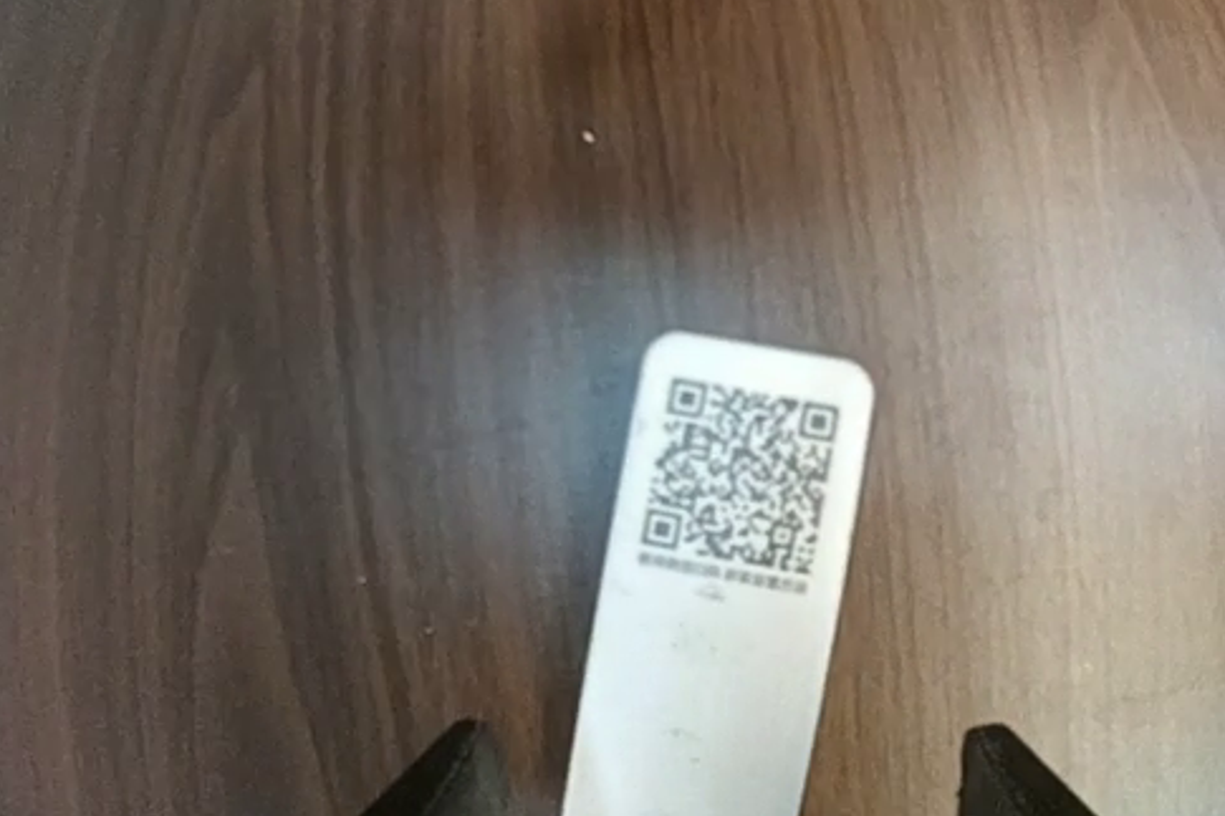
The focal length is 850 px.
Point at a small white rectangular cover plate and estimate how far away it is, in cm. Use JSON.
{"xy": [741, 473], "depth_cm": 12.2}
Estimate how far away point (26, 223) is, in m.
0.161
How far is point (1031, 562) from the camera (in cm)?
13.8
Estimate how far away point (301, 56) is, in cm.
16.5
